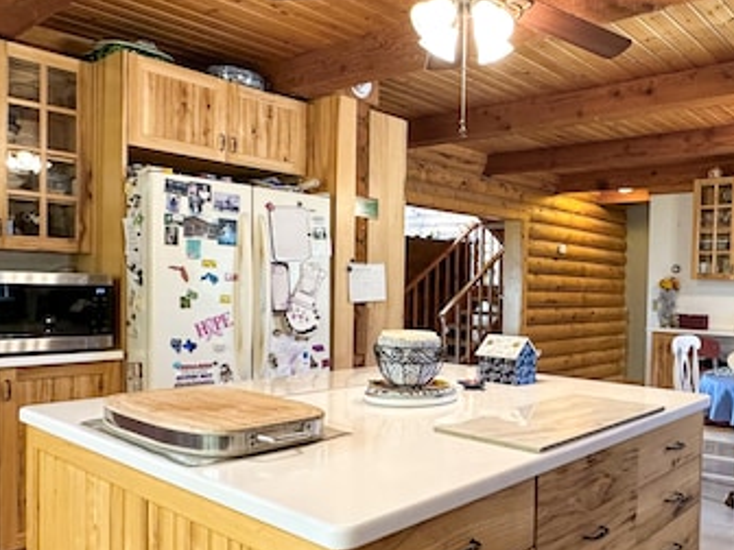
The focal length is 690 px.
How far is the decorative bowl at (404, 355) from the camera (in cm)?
187.8
